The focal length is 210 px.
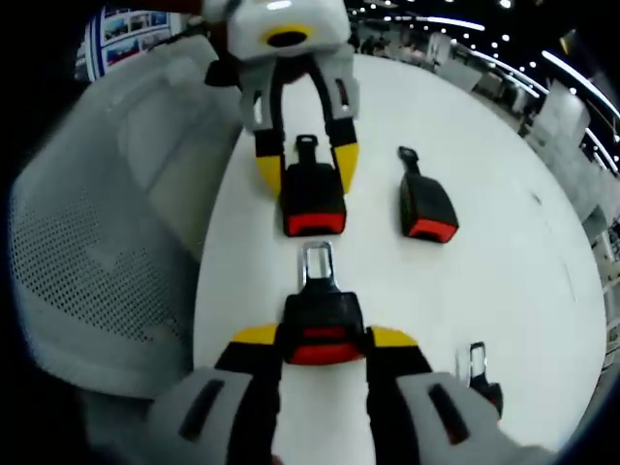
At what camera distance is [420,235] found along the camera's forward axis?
16.4 centimetres

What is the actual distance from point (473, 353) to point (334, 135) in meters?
0.21

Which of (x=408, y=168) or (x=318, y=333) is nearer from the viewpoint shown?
(x=318, y=333)

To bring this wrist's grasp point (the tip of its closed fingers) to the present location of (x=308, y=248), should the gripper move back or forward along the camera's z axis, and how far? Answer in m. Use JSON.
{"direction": "forward", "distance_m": 0.034}

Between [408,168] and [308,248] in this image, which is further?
[408,168]

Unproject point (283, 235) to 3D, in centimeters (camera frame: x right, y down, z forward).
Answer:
(-2.8, -0.1, 16.9)

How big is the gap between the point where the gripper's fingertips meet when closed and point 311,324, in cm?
1.9

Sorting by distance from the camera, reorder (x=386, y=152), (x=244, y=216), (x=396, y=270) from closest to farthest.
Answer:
1. (x=396, y=270)
2. (x=244, y=216)
3. (x=386, y=152)

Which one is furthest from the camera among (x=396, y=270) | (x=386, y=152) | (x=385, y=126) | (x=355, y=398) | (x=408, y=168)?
(x=385, y=126)

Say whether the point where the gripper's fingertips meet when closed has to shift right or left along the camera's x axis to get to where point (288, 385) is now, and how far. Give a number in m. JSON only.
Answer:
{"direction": "left", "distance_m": 0.023}

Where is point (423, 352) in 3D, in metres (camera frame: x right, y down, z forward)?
(0.079, 0.085, 0.119)

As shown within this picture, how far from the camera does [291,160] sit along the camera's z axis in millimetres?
224

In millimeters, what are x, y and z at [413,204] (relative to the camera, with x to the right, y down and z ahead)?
(81, -27, 159)

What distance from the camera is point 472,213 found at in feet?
0.64

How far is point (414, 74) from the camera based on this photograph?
77.5cm

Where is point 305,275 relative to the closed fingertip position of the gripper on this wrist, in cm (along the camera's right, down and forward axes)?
(-1.2, -3.4, 1.9)

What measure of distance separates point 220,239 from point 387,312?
147mm

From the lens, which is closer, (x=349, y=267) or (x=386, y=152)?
(x=349, y=267)

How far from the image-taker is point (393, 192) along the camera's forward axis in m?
0.20

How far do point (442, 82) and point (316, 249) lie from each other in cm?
139.6

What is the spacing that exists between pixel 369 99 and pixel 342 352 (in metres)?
0.47

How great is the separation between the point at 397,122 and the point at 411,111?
10.5 centimetres

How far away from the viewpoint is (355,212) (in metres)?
0.18

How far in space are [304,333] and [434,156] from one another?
11.57 inches

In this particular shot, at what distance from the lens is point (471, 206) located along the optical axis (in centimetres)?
20.2

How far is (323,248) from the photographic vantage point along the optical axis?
0.16 meters

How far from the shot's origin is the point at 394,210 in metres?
0.19
